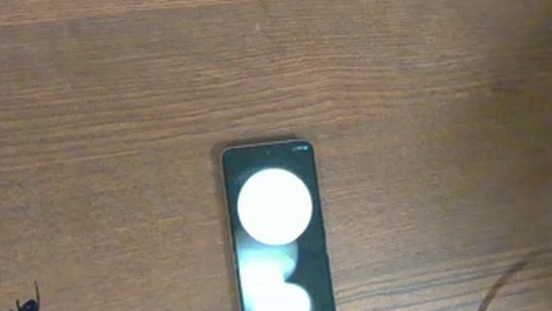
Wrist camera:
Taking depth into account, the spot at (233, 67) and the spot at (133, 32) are 7.8 centimetres apart.
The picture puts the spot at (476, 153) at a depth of 45.2 centimetres.
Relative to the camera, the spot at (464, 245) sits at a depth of 43.8 centimetres.
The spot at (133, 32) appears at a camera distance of 41.0 centimetres.
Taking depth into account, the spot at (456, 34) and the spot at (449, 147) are 10.1 centimetres apart.
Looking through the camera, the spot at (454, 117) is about 45.3 centimetres away.
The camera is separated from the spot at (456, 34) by 46.4 centimetres.
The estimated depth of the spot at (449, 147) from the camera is 44.8 centimetres.
